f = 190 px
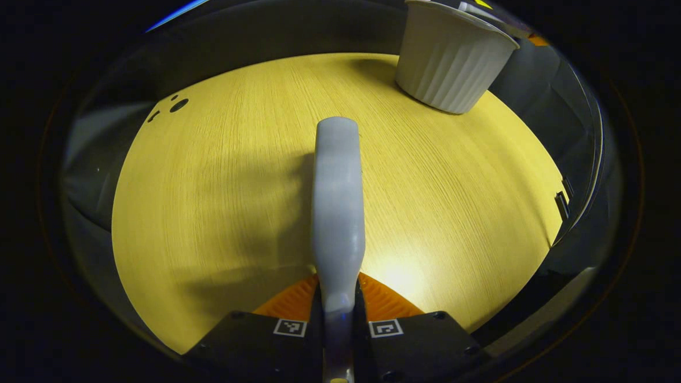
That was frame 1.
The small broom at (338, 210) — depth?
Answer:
about 0.116 meters
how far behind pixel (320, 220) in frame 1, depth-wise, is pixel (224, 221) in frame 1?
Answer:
about 0.055 meters
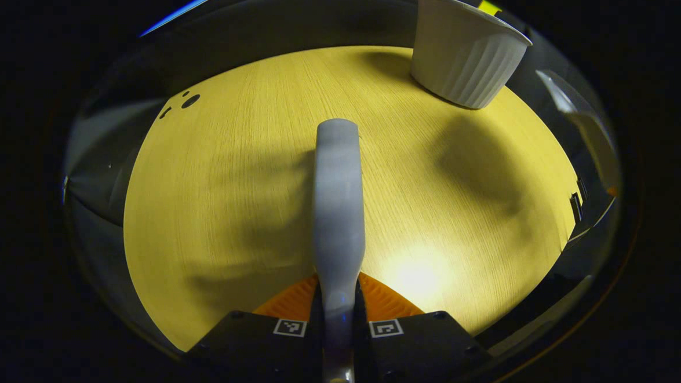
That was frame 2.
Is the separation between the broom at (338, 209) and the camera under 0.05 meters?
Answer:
no
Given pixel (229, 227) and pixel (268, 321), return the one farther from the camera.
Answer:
pixel (229, 227)
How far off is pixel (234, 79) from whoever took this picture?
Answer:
about 0.299 meters
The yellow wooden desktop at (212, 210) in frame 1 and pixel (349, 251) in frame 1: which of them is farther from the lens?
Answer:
the yellow wooden desktop at (212, 210) in frame 1
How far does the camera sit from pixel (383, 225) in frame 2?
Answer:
about 0.175 meters
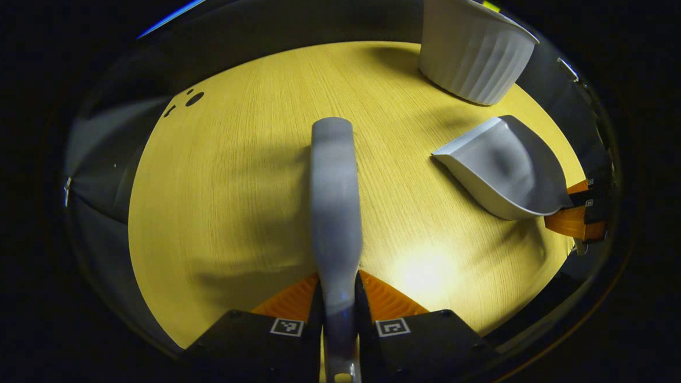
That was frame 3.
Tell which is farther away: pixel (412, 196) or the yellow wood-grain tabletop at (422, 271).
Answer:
pixel (412, 196)
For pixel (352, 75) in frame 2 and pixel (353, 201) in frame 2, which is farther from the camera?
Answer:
pixel (352, 75) in frame 2
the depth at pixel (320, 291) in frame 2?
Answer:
about 0.113 meters
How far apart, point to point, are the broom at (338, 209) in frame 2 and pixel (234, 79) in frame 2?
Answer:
about 0.430 meters
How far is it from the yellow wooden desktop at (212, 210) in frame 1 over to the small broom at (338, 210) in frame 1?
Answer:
about 0.154 meters
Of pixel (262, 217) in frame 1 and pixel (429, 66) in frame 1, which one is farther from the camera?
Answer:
pixel (429, 66) in frame 1
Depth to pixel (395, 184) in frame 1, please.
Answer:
about 0.207 meters
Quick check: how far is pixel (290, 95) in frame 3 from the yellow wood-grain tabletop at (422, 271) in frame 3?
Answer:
about 0.318 meters
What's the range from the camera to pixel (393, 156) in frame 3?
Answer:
about 0.197 meters
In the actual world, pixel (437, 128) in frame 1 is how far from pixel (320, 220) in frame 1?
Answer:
about 0.269 meters
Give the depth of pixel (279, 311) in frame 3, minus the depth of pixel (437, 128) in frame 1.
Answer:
-0.183 meters
